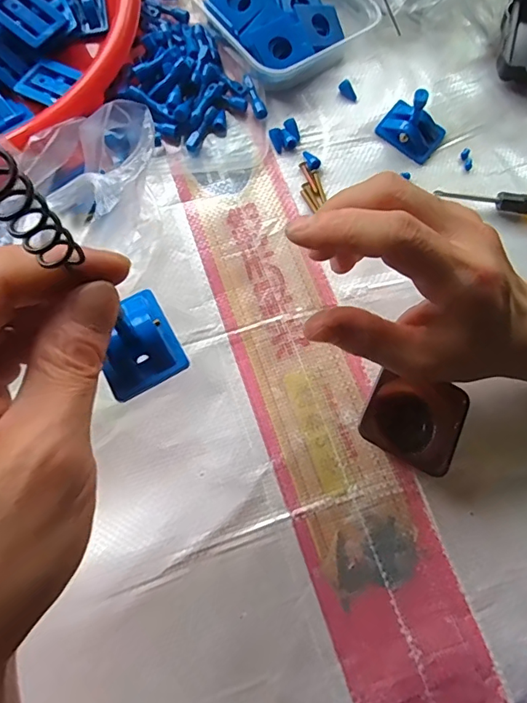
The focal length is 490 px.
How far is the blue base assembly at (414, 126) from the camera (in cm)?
34.8
